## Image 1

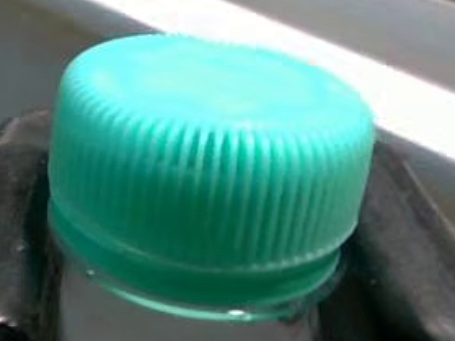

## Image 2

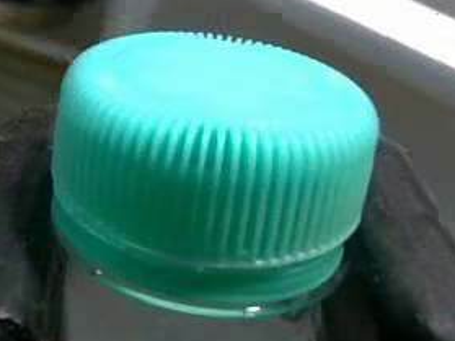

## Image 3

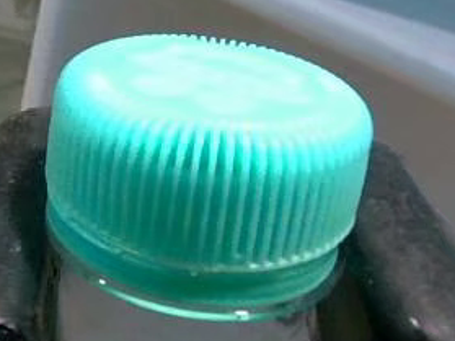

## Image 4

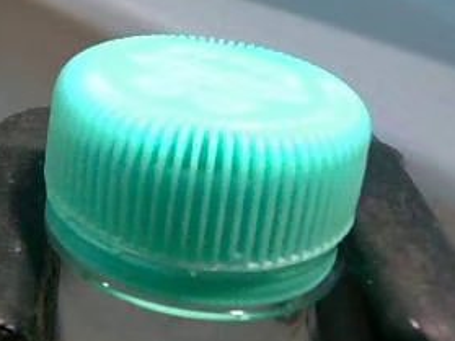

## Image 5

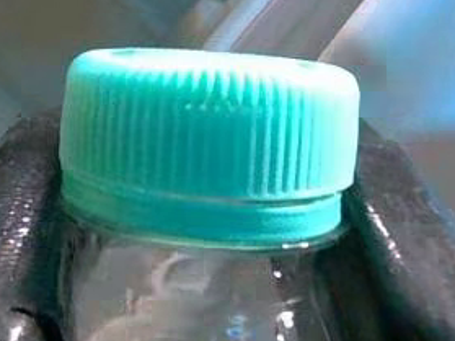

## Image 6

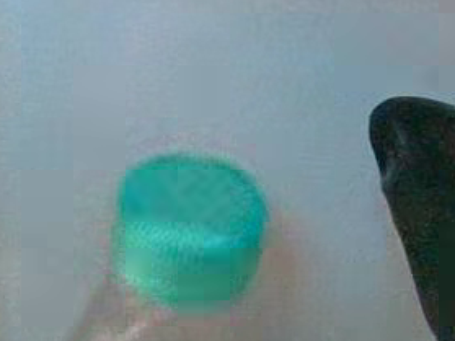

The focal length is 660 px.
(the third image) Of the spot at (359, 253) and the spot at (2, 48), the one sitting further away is the spot at (2, 48).
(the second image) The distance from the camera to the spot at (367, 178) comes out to 7.0 centimetres.
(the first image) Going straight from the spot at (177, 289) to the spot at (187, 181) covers 1.1 centimetres.
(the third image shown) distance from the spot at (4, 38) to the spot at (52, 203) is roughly 40.6 centimetres
